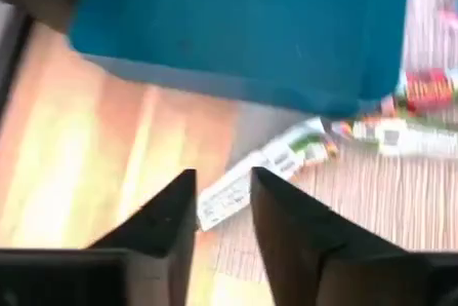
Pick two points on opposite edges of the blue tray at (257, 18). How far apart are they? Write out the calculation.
True size: about 25.7 cm
Edge pixels: (72, 26), (403, 26)
Apparent size = 403 - 72 = 331 px
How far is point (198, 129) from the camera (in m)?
0.303
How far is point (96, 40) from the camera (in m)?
0.298
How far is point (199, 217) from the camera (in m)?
0.071
